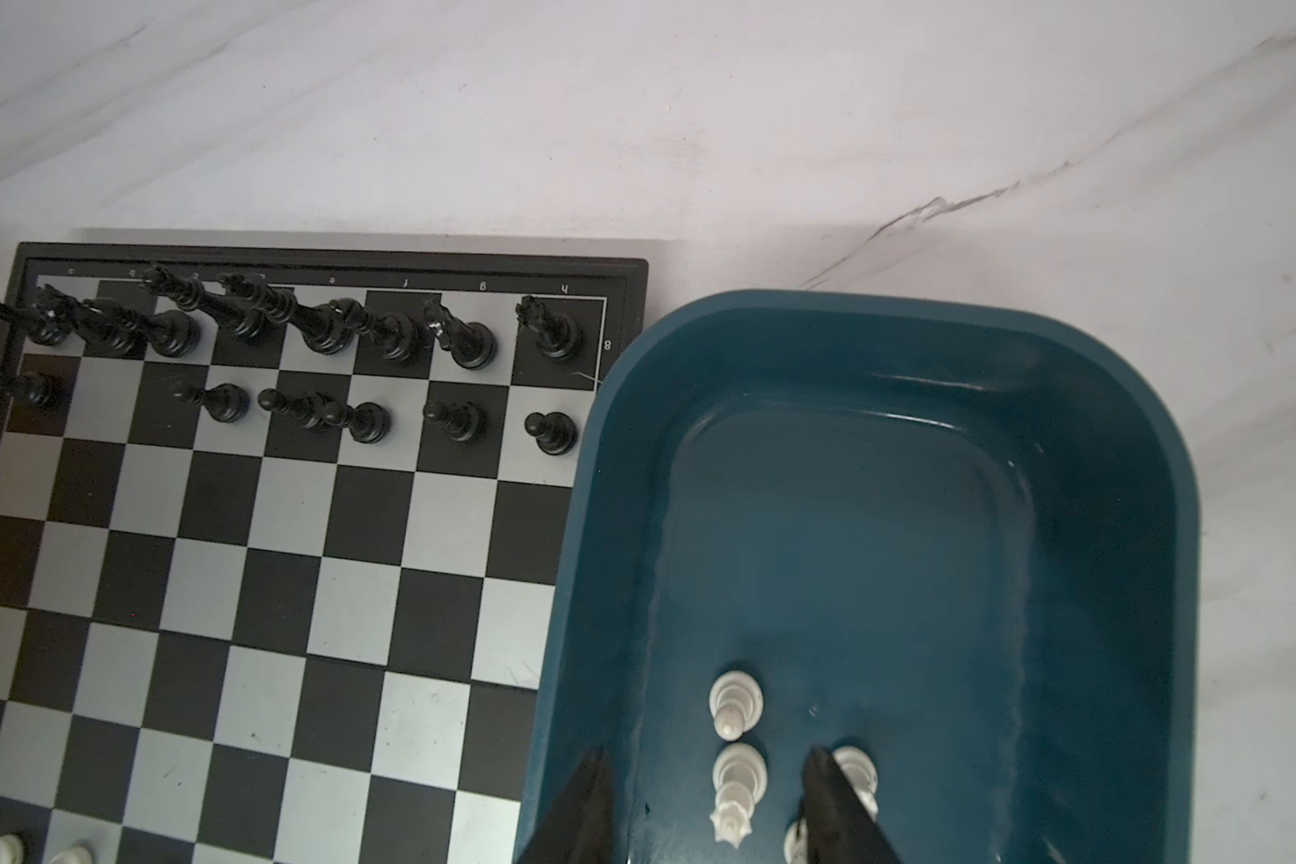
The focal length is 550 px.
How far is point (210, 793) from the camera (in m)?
0.217
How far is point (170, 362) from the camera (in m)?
0.246
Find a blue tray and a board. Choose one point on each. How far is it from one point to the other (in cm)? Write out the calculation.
Blue tray: at (883, 507), depth ≈ 20.8 cm
Board: at (243, 612), depth ≈ 22.5 cm
Difference in the image plane ≈ 25.9 cm
Depth difference = 22.5 - 20.8 = 1.7 cm
Distance = sqrt(difference in the image plane^2 + depth difference^2) = sqrt(25.9^2 + 1.7^2) = 26.0 cm
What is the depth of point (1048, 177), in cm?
21.8
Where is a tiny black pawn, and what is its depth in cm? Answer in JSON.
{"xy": [555, 432], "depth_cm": 20.1}
